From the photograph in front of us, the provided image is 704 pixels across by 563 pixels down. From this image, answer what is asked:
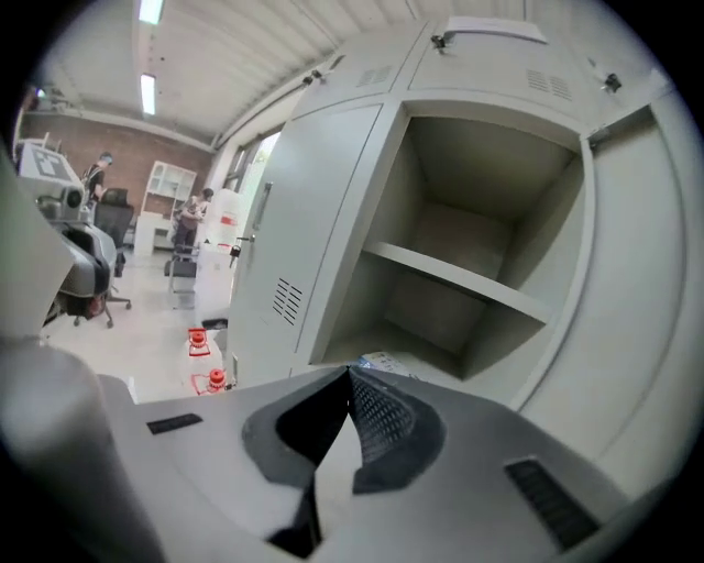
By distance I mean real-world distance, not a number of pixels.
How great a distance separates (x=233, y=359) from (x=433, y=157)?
0.701 meters

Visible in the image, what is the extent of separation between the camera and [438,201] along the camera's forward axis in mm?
464

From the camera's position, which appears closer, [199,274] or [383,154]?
[383,154]

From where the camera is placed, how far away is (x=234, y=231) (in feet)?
3.883

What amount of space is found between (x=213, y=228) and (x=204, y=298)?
0.595 m

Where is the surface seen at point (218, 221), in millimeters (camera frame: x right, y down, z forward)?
(-1060, -490, 1072)

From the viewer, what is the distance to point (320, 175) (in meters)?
0.230

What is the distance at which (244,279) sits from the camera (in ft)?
1.147

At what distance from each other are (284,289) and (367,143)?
25.6 centimetres

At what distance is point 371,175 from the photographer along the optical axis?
0.186m

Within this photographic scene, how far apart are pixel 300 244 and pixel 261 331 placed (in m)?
0.200

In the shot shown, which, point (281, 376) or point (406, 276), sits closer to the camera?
point (281, 376)

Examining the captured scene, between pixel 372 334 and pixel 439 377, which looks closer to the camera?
pixel 439 377

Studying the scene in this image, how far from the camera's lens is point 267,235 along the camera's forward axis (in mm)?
300

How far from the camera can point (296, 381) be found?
86 millimetres

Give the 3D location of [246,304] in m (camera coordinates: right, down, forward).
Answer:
(-0.239, 0.048, 0.342)

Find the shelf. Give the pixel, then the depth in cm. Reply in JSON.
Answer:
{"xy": [463, 279], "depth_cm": 17.9}

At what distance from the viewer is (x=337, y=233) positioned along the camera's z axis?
211 millimetres
